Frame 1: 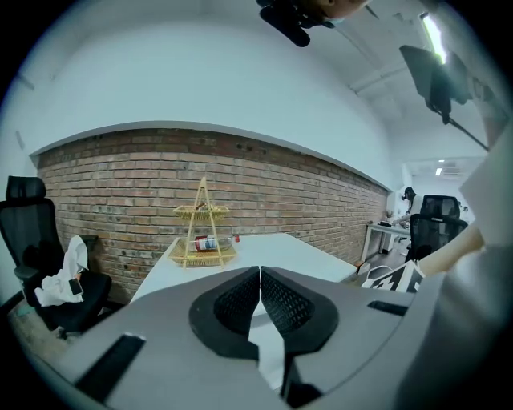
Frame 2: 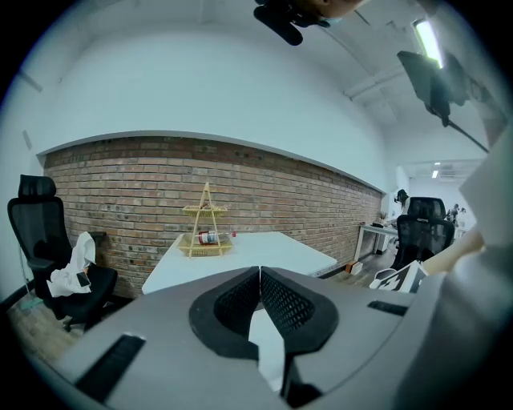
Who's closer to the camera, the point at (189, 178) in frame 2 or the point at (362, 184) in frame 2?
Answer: The point at (189, 178) in frame 2
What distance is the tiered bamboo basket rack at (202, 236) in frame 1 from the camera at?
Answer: 49.5 cm
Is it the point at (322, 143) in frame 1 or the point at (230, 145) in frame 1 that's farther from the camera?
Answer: The point at (322, 143) in frame 1
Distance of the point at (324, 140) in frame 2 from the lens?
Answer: 104.9 cm
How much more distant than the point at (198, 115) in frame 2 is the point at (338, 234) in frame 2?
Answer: 76.8 cm
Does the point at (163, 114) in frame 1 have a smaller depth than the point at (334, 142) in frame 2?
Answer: Yes
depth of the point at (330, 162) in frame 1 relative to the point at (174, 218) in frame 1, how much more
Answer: 35.2 cm
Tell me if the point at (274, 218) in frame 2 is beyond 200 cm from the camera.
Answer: No
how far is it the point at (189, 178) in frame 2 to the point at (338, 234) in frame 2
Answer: 178.2 cm
